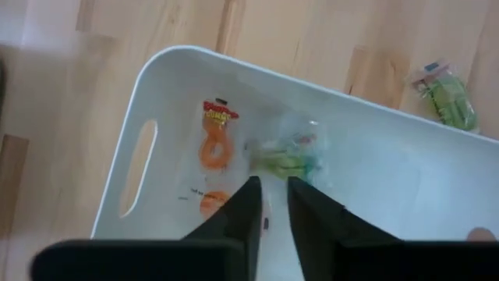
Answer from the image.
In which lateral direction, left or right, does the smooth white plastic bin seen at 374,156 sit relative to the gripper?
right
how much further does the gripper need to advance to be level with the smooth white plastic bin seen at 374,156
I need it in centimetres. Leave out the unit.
7.8
